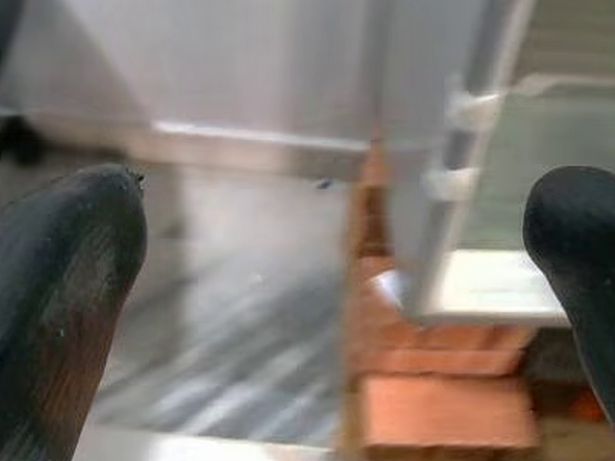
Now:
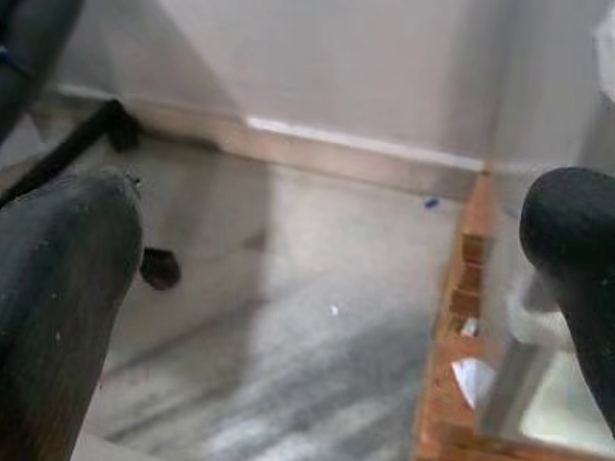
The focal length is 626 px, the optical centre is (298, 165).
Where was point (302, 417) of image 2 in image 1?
[240, 369]
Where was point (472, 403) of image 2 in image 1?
[397, 297]
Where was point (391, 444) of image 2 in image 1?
[321, 378]
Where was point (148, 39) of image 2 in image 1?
[59, 51]
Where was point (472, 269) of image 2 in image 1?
[374, 220]
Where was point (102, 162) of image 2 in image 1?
[7, 177]
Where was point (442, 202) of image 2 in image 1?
[335, 182]
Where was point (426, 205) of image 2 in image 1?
[321, 186]
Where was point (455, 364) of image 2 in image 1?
[375, 278]
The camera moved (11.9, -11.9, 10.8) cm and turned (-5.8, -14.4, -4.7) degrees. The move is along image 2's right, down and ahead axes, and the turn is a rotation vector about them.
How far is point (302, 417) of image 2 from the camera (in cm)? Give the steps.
In image 1: (240, 369)
Lens distortion: small
With the camera's turn undone = (240, 369) rotated by (5.8, 14.4, 4.7) degrees = (384, 303)
Shift in y = 303 - 417 = -114 px
Pixels from centre = 303 - 165 = 138 px
Depth = (focal length × move down - pixels from centre × move ahead) / shift = (626 × (-11.9) - 138 × 10.8) / (-114) = (-7449.4 - 1490.4) / (-114) = -8939.8 / (-114) = 78.4 cm
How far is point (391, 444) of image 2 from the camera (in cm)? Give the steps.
In image 1: (321, 378)
Lens distortion: small
With the camera's turn undone = (321, 378) rotated by (5.8, 14.4, 4.7) degrees = (465, 324)
Shift in y = 324 - 444 = -120 px
Pixels from centre = 324 - 165 = 159 px
Depth = (focal length × move down - pixels from centre × move ahead) / shift = (626 × (-11.9) - 159 × 10.8) / (-120) = (-7449.4 - 1717.2) / (-120) = -9166.6 / (-120) = 76.4 cm
